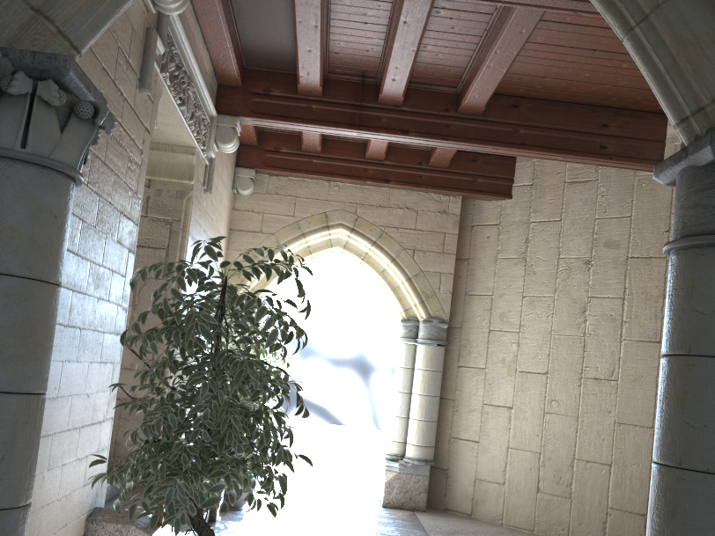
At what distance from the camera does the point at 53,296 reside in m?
1.62

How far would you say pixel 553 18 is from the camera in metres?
4.63

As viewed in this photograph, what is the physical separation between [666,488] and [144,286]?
408cm

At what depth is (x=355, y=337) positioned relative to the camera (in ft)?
29.7

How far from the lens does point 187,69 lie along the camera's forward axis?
4.53 meters

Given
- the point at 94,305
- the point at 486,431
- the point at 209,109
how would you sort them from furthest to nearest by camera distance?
the point at 486,431 > the point at 209,109 > the point at 94,305

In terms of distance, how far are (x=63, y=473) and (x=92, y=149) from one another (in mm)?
1284

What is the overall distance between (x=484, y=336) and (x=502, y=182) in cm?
143

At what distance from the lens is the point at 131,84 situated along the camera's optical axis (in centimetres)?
348

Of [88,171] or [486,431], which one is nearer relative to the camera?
[88,171]

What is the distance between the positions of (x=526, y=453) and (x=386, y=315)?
2.84 metres

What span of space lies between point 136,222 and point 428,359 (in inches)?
155

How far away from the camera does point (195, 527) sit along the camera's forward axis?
2781mm

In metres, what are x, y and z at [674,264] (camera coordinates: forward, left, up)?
(1.71, -0.68, 0.01)

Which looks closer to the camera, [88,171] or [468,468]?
[88,171]

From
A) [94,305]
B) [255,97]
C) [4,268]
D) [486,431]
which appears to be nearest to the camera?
[4,268]

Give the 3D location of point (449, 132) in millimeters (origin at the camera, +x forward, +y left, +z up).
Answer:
(5809, -671, 987)

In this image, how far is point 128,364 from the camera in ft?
16.6

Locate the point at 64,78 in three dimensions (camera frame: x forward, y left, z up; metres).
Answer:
(1.58, 0.59, 0.38)

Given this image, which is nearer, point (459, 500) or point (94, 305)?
point (94, 305)

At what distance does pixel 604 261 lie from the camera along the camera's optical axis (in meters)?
6.58

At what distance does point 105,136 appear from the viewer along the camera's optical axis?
3.16 metres

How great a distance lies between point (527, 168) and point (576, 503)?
2988mm
